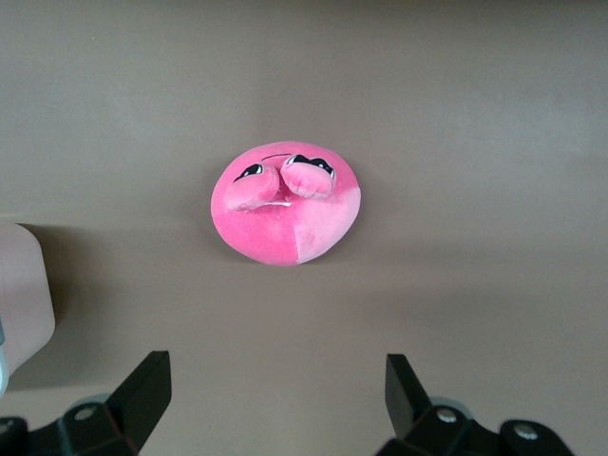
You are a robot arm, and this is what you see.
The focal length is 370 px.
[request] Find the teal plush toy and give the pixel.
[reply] not in view
